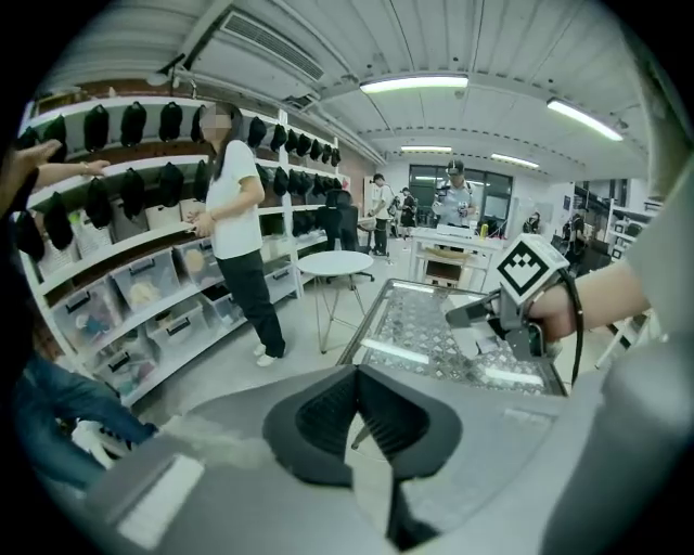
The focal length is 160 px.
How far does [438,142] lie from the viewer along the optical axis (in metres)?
3.037

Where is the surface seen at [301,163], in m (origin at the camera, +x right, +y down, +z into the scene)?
(-0.729, -1.745, 1.980)

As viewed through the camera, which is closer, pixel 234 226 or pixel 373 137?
pixel 234 226

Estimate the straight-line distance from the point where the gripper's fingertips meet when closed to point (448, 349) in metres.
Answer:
0.423

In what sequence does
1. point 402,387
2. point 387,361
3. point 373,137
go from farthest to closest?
1. point 373,137
2. point 387,361
3. point 402,387

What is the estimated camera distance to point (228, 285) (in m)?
0.762

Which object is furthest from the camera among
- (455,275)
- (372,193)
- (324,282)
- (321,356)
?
(372,193)

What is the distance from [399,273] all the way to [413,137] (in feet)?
10.698

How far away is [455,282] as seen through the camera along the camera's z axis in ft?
4.507

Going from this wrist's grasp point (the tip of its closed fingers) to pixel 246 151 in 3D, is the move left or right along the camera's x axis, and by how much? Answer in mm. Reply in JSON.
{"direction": "left", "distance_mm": 502}

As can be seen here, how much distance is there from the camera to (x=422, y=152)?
396.2 centimetres

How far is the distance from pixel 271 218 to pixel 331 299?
1.270 metres

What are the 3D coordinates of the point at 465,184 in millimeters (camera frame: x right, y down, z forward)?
(1149, -1019, 1324)

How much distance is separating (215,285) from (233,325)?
40.2 centimetres

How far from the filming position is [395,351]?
42.9 cm

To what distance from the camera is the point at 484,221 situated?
3956 mm

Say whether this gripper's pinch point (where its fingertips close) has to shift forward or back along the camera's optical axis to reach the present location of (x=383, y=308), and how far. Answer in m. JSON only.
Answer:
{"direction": "forward", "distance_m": 0.500}

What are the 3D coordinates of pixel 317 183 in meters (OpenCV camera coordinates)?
(-0.422, -1.194, 1.735)

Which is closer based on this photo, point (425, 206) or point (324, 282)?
point (324, 282)

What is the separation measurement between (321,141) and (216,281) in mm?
1939

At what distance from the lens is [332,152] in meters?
1.824

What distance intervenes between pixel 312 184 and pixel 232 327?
167.6 centimetres

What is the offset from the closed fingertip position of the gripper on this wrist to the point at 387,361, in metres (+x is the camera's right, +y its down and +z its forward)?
(0.082, 0.147, 0.288)

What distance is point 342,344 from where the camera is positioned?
1.284 m

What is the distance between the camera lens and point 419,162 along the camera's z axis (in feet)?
13.654

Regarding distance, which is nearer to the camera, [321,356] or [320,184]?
[321,356]

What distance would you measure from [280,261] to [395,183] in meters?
4.813
